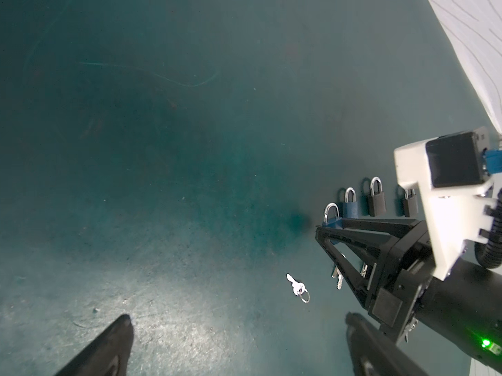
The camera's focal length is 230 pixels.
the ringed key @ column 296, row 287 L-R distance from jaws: 2.7 inches to the right
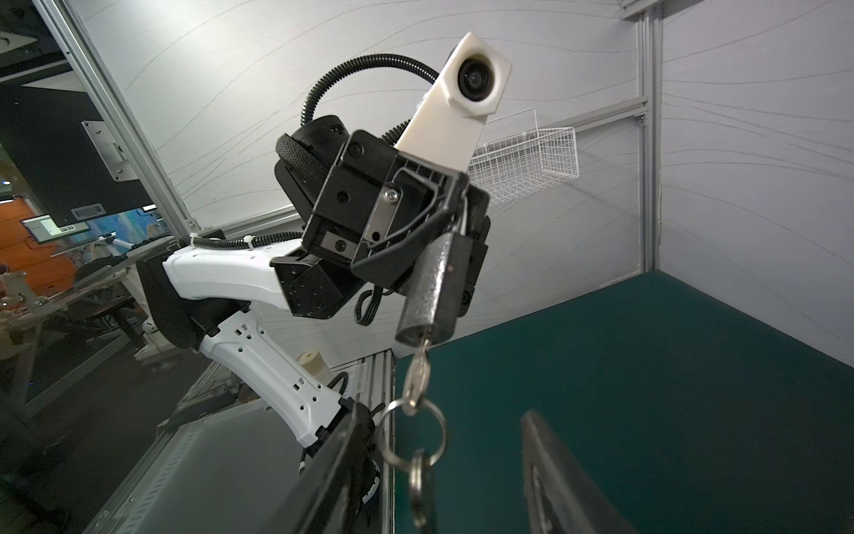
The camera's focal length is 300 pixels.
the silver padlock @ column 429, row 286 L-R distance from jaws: 0.1 inches to the left
